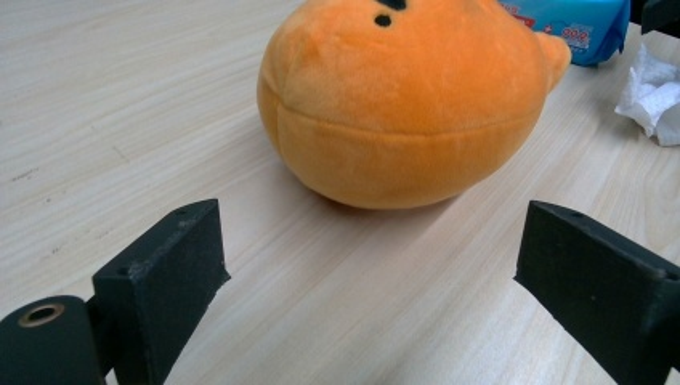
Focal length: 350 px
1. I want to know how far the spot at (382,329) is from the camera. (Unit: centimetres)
Around 15 centimetres.
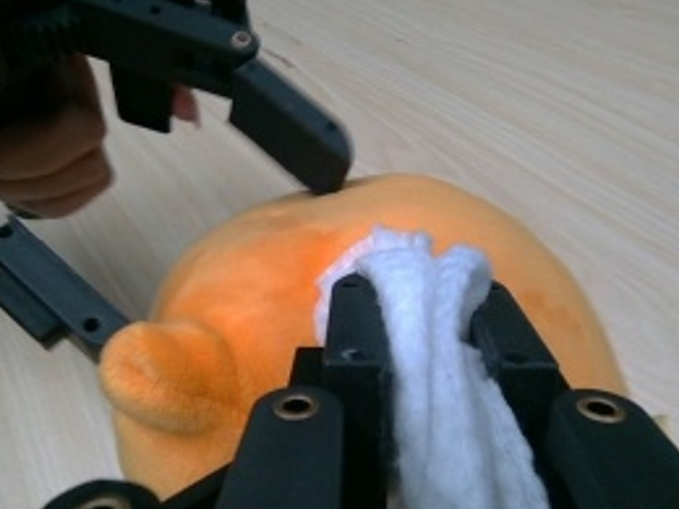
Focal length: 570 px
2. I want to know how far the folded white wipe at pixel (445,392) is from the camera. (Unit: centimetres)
Around 8 centimetres.
